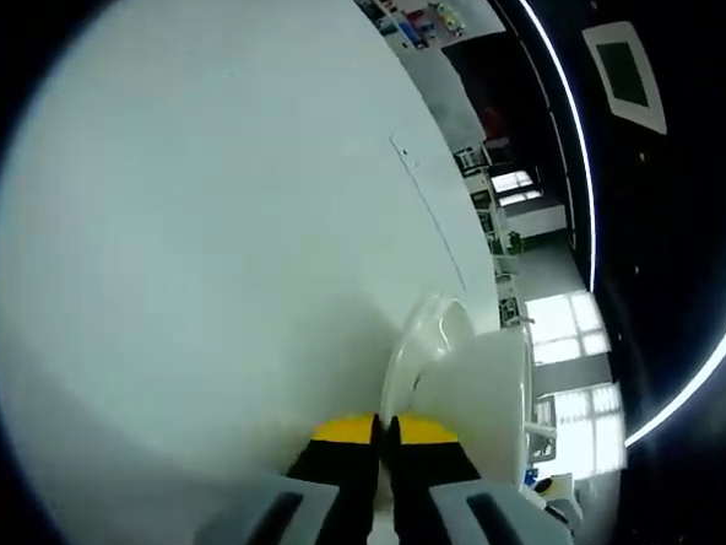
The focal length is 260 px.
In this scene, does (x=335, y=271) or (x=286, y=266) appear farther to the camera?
(x=335, y=271)

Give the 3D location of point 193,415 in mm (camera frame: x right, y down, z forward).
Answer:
(-64, 50, 70)

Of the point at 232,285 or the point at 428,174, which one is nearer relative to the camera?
the point at 232,285

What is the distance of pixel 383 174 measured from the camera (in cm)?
25.9

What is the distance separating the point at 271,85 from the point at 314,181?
8.7 cm

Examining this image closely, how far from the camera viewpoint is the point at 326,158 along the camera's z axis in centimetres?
18.0

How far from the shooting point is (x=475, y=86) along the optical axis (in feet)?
12.35

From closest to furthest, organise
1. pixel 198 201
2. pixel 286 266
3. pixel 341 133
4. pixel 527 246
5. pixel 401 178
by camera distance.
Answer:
1. pixel 198 201
2. pixel 286 266
3. pixel 341 133
4. pixel 401 178
5. pixel 527 246

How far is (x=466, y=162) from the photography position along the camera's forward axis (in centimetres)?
439.0

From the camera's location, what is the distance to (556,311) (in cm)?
437.1

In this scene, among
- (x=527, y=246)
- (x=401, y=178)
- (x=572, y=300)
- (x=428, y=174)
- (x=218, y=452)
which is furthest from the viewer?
(x=527, y=246)

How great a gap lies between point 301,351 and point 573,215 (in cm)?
639.1

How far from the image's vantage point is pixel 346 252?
0.17m

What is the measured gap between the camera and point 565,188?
4189 millimetres

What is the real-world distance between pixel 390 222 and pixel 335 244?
0.304 feet

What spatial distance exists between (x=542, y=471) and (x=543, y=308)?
11.210 ft

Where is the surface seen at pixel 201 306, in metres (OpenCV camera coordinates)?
(-0.063, 0.012, 0.087)

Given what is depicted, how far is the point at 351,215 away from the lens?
0.626ft

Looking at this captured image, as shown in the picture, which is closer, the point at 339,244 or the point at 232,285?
the point at 232,285

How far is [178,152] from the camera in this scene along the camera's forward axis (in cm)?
8.6

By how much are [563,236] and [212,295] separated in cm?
735.4

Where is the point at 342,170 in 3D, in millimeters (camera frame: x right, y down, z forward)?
(-17, -82, 196)
